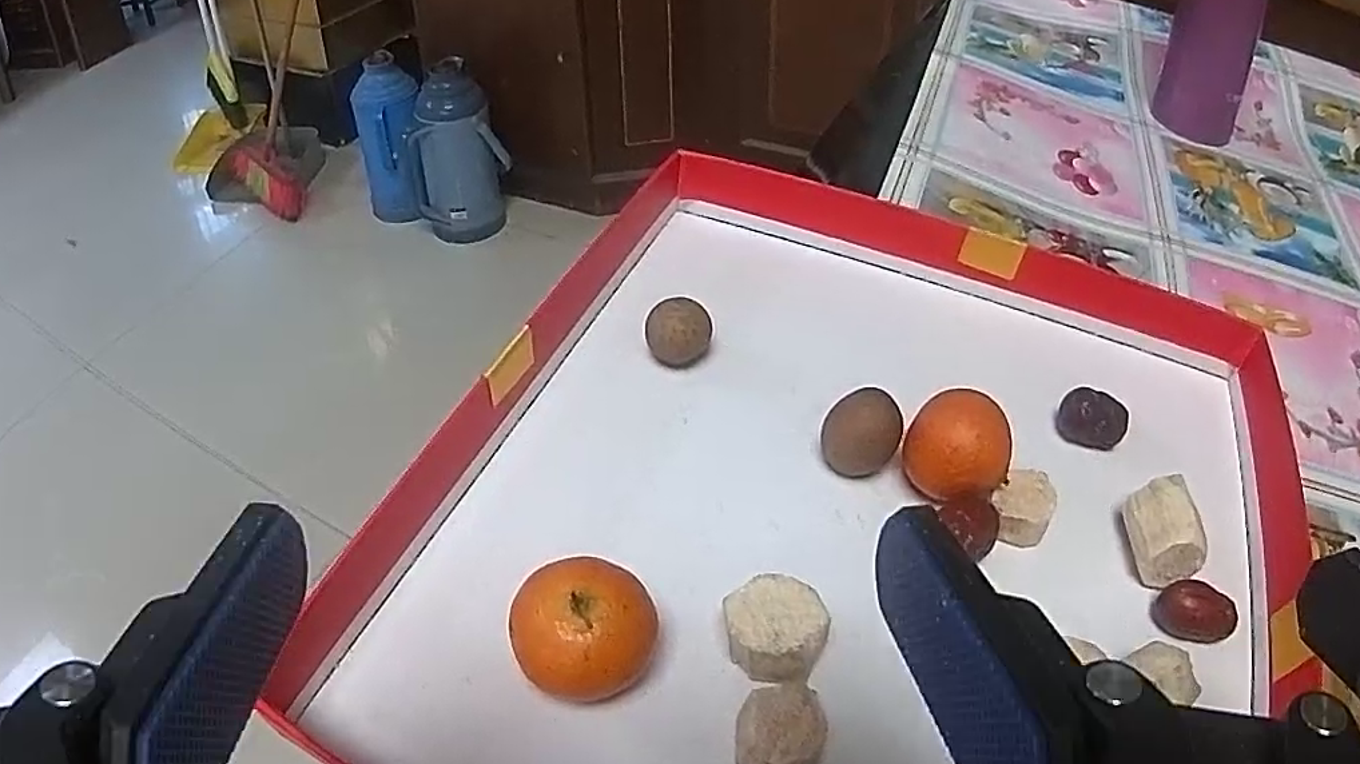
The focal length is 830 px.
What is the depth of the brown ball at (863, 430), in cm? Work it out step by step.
Actual size ≈ 2.8 cm
Edge pixels: (828, 466), (894, 400)
Apparent size = √((894 − 828)² + (466 − 400)²) = 93 px
Depth = focal length × actual size ÷ apparent size = 830 × 2.8 ÷ 93 = 25.0 cm
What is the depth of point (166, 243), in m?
1.83
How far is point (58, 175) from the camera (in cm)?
219.6
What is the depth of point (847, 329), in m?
0.29
